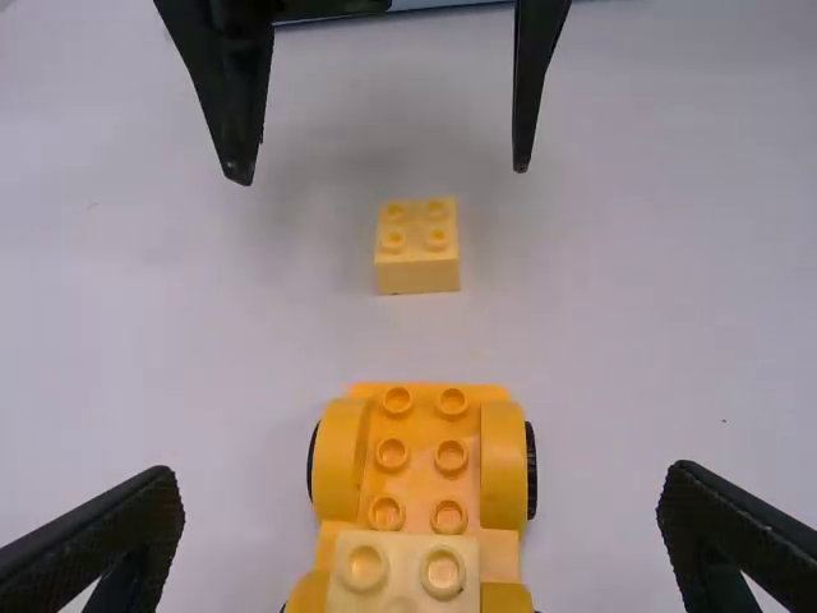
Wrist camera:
Relative to the gripper's fingertips, the pale yellow brick @ (402,577) is positioned 0.4 cm to the left, 2.4 cm down and 0.0 cm back.
